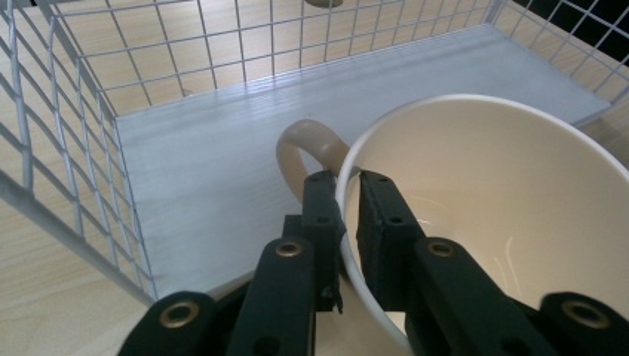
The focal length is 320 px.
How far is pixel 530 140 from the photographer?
5.86 inches

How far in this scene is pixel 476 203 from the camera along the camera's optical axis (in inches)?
7.05

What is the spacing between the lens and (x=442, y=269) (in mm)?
64

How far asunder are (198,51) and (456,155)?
10.35 inches

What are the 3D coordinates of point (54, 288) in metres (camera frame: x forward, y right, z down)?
(0.175, -0.142, 0.061)

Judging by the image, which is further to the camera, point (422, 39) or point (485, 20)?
point (485, 20)

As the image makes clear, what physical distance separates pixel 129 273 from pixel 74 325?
34 millimetres

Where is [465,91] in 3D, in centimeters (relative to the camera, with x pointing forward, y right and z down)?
(28.7, 13.6, -7.7)

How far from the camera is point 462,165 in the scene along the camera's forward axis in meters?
0.174

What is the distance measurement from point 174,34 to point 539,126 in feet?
1.084

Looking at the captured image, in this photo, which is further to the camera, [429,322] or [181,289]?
[181,289]

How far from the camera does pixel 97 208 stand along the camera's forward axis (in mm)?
206

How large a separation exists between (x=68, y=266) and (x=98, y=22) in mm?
272

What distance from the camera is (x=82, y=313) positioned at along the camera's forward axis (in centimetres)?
16.9

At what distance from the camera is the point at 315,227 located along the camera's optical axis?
7.9cm

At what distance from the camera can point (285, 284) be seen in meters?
0.061

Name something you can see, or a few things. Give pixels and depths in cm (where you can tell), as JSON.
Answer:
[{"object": "cup", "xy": [505, 193], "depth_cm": 17.0}, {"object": "handle", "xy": [300, 149]}]

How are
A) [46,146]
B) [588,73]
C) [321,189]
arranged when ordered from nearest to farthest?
1. [321,189]
2. [46,146]
3. [588,73]
